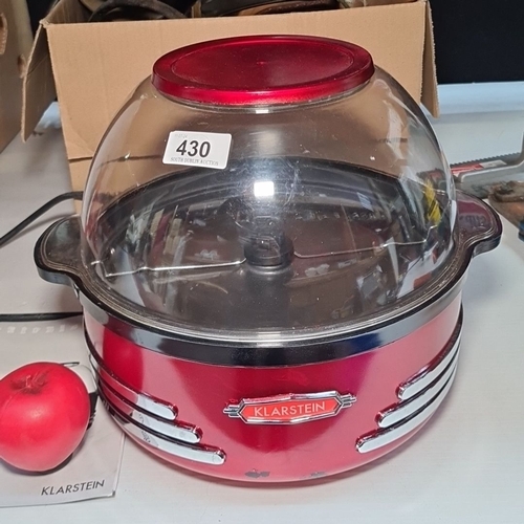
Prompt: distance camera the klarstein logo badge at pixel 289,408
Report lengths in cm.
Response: 65.9

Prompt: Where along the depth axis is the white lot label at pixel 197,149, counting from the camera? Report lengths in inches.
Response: 28.5

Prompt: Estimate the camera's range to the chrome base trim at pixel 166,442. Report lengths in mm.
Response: 700

